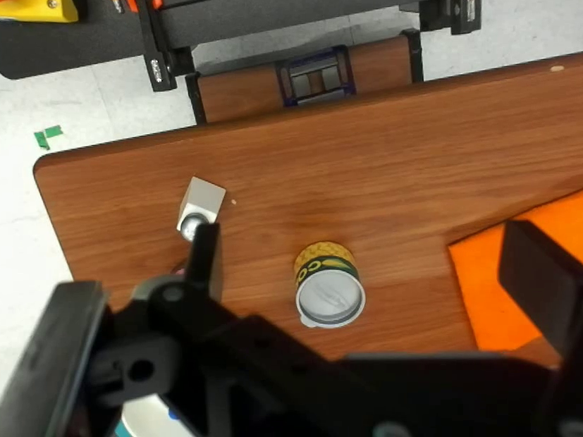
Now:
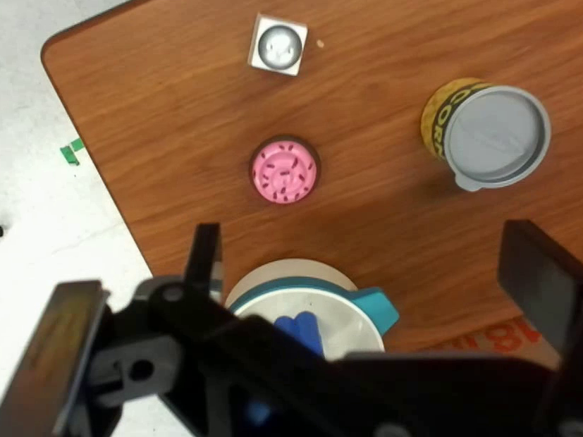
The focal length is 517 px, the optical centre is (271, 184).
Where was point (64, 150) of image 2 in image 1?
[37, 135]
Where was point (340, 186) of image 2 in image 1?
[233, 293]
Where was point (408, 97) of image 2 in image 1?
[289, 245]
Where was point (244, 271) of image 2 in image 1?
hidden
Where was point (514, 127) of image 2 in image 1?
[343, 294]
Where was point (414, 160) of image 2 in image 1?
[286, 285]
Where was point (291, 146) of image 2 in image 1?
hidden
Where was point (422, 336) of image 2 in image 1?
hidden
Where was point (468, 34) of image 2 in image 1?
[335, 215]
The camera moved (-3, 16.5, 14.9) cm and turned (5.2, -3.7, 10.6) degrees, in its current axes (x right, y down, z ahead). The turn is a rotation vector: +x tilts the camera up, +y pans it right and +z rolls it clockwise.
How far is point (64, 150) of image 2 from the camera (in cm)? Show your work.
Match in image 1: (37, 135)
Lens distortion: small
Without the rotation = (37, 135) rotated by (-5.2, 3.7, -10.6) degrees = (76, 222)
Disparity in y = 222 - 150 = 72 px
Pixels from centre = 222 - 184 = 38 px
Depth = (focal length * move down - pixels from centre * move ahead) / disparity = (517 * 16.5 - 38 * 14.9) / 72 = (8530.5 - 566.2) / 72 = 7964.3 / 72 = 110.6 cm
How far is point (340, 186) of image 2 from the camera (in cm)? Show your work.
Match in image 1: (233, 293)
Lens distortion: small
Without the rotation = (233, 293) rotated by (-5.2, 3.7, -10.6) degrees = (291, 345)
Disparity in y = 345 - 186 = 159 px
Pixels from centre = 345 - 184 = 161 px
Depth = (focal length * move down - pixels from centre * move ahead) / disparity = (517 * 16.5 - 161 * 14.9) / 159 = (8530.5 - 2398.9) / 159 = 6131.6 / 159 = 38.6 cm
